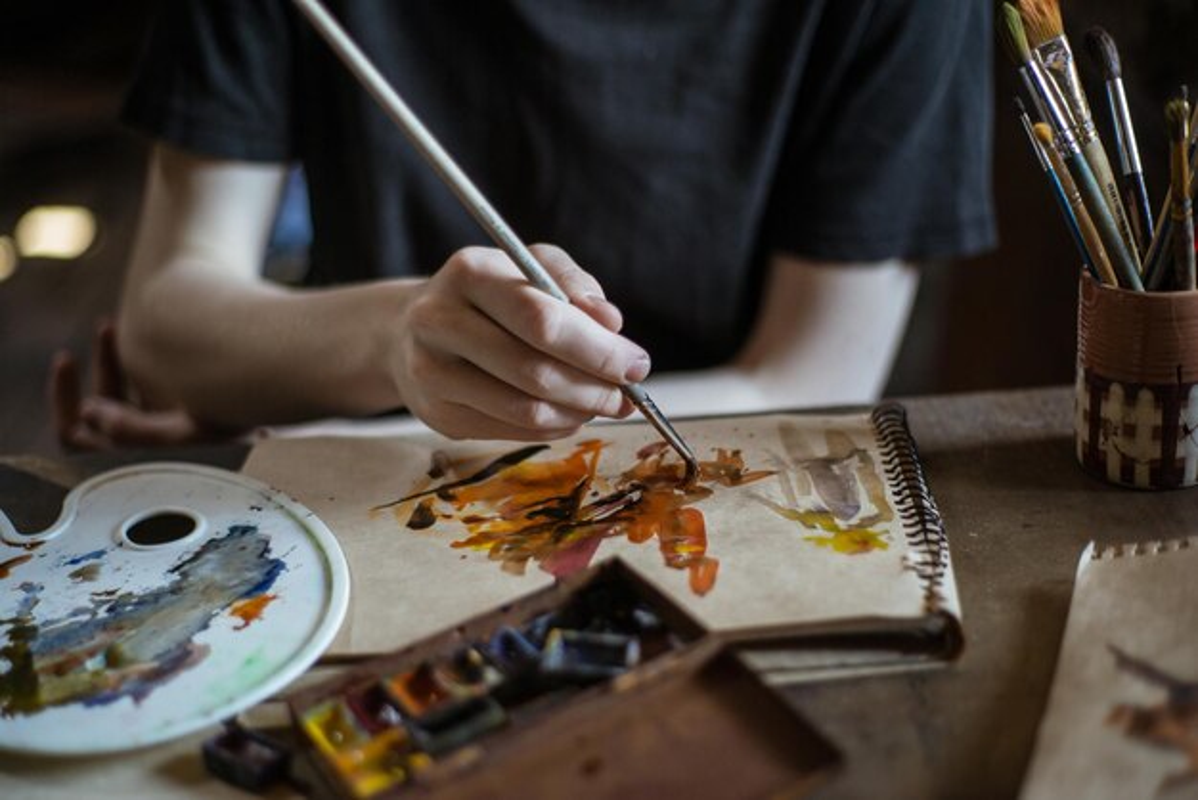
(1) The beige paper near (x=733, y=521) — real length? A rough figure will do. Spell it out.
Solution: two hundred eighty-five millimetres
(2) Find the real distance, not the image one, between the paintbrush near (x=1122, y=134) and the beige paper near (x=733, y=521). A rough figure will do. Spell it out.
Solution: two hundred thirty millimetres
